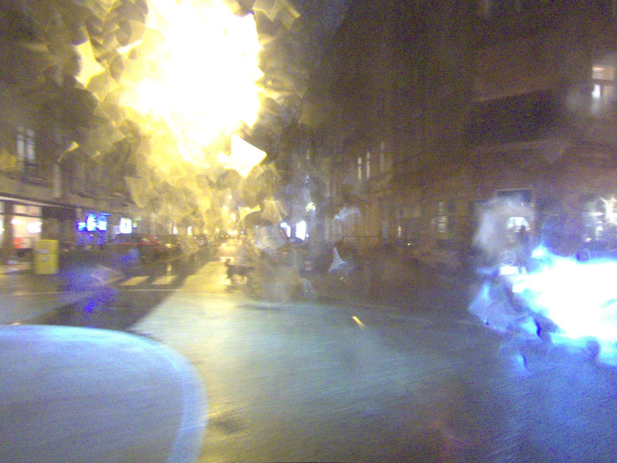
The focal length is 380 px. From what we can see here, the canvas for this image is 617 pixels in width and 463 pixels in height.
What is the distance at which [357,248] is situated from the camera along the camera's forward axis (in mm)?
27882

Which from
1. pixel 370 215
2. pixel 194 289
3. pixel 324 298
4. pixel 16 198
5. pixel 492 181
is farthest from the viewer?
pixel 370 215

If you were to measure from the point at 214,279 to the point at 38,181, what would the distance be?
1555 cm

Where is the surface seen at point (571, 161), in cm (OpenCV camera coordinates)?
(899, -231, 1299)

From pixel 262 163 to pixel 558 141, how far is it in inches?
1334

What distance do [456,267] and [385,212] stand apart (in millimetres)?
8707

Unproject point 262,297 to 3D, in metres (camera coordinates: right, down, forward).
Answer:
(-1.11, 1.52, 9.16)

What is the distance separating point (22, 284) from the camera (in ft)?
37.0

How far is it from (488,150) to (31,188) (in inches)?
900

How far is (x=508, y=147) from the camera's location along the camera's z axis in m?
13.5

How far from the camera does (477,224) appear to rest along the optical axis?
12283mm

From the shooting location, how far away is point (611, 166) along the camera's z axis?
43.9 ft

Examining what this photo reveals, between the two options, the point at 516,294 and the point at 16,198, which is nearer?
the point at 516,294

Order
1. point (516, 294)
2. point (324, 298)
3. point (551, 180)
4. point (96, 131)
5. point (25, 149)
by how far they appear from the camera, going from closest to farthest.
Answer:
point (516, 294) → point (324, 298) → point (551, 180) → point (96, 131) → point (25, 149)

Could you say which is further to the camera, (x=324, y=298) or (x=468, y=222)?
(x=468, y=222)

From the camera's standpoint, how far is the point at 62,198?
24504 mm

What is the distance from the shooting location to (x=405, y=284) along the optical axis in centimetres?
1103

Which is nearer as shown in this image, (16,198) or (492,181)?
(492,181)

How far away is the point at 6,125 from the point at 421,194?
67.0 ft

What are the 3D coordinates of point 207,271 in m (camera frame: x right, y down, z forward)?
(-4.16, 1.56, 15.58)

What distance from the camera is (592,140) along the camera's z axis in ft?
43.0

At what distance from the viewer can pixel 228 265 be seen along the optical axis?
12944mm

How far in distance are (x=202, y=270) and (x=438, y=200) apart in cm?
1089
